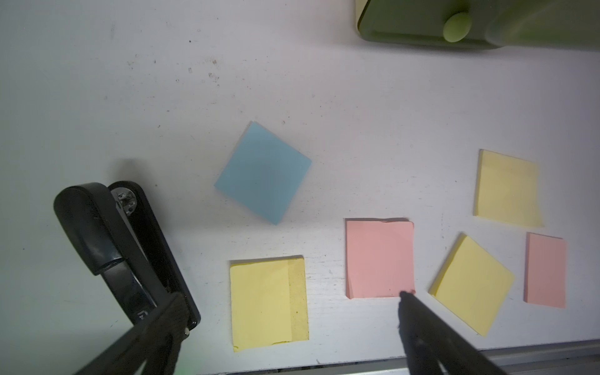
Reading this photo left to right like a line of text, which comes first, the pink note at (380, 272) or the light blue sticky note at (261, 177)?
The light blue sticky note.
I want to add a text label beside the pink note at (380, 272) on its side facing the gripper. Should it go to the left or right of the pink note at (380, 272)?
Left.
